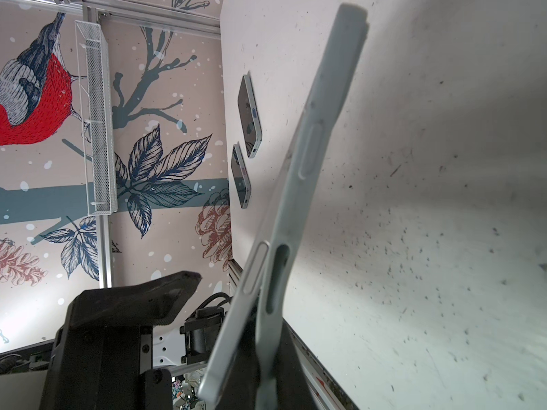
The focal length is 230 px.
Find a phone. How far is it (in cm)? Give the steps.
Pixel: (241, 178)
Edges: (233, 147), (247, 205)
Size in the image = √((247 − 233)² + (205 − 147)²) = 60 px
Physical size ≈ 15.1 cm
Depth = focal length × physical size ÷ size in the image = 230 × 15.1 ÷ 60 = 57.9 cm
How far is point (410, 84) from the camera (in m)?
0.152
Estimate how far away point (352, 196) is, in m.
0.208
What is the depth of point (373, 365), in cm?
19.7
